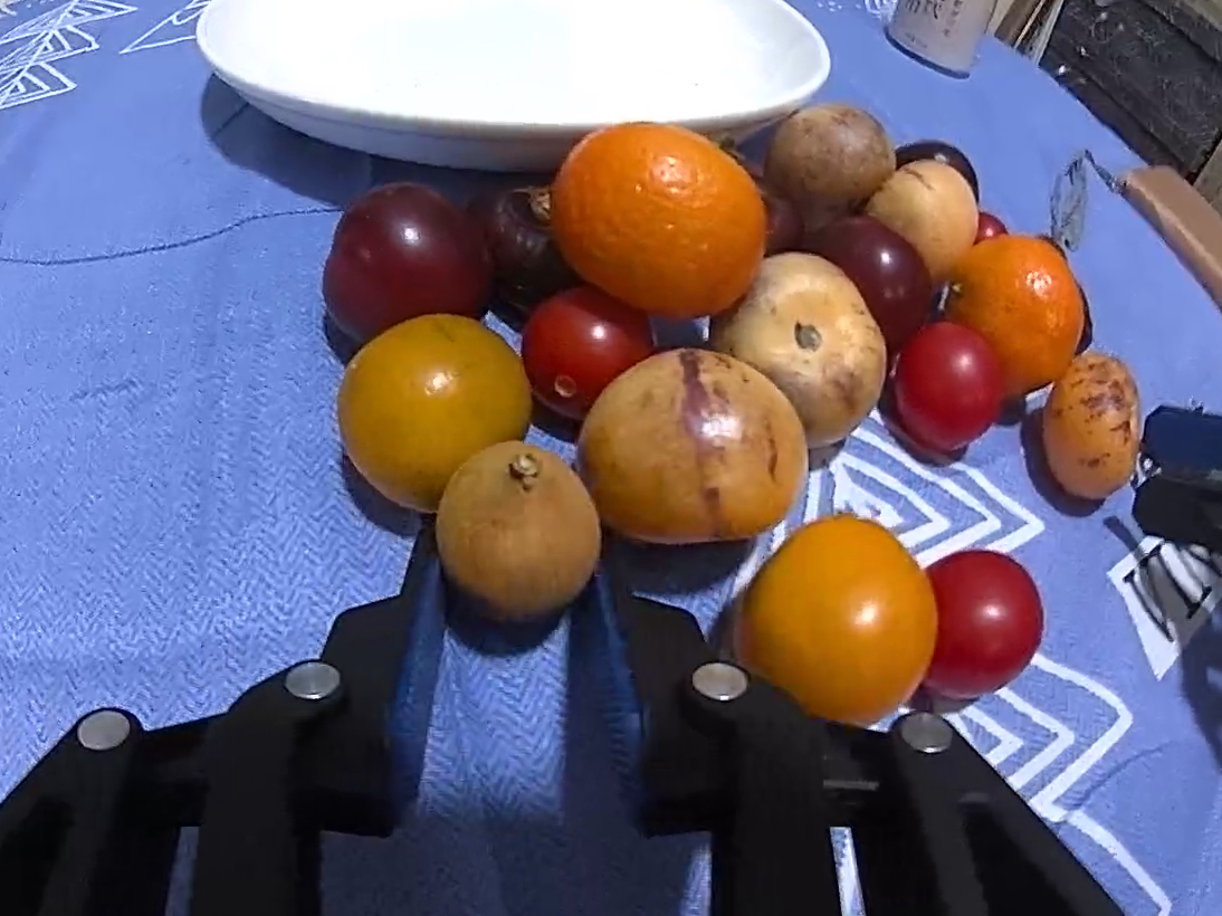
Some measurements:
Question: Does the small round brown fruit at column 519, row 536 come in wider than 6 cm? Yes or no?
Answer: no

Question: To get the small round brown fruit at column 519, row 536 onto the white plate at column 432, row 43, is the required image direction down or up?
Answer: up

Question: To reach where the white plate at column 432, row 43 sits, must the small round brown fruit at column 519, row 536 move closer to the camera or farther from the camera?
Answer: farther

